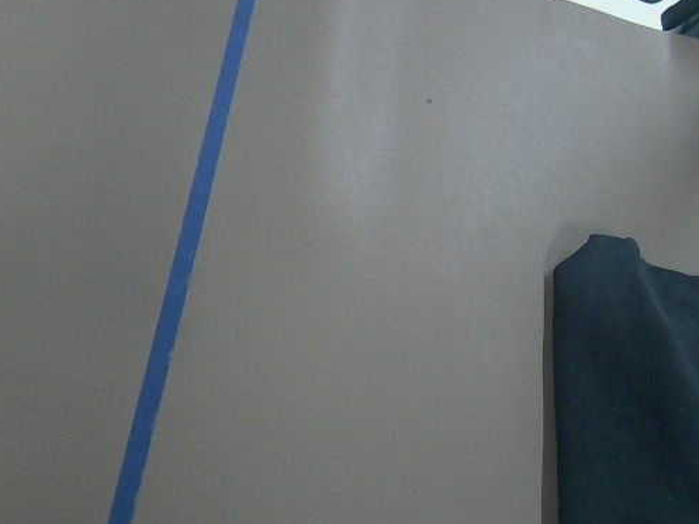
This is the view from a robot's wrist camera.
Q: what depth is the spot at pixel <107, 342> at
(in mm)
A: Somewhere near 313 millimetres.
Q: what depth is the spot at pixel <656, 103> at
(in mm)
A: Somewhere near 455 millimetres.
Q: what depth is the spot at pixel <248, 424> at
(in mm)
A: Somewhere near 315 millimetres.
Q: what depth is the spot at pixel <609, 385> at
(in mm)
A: Somewhere near 357 millimetres.
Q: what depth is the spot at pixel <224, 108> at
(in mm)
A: Somewhere near 370 millimetres.
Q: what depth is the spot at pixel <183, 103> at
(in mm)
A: Somewhere near 366 millimetres.
